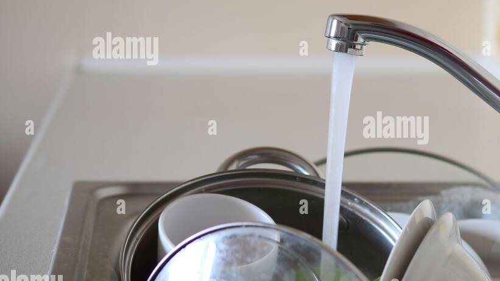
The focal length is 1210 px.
Q1. The curved faucet spout @ 482,86 is how far from the metal saucepan @ 276,202?
A. 73 mm
B. 41 mm
C. 129 mm
D. 229 mm
A1. D. 229 mm

Q2. Tell me the distance from the viewpoint to the curved faucet spout @ 482,86.
A. 1555 mm
B. 503 mm
C. 885 mm
D. 286 mm
A2. C. 885 mm

